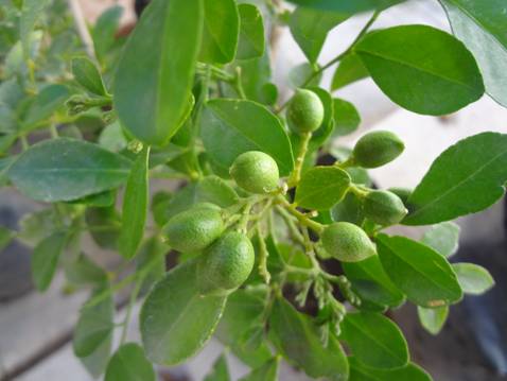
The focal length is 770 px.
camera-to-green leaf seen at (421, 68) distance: 19 cm
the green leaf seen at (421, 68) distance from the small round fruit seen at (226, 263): 7 cm
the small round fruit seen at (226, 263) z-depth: 17 cm
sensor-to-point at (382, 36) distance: 20 cm
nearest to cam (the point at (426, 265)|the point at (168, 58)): The point at (168, 58)
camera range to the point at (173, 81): 13 cm
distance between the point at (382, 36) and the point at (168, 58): 8 cm
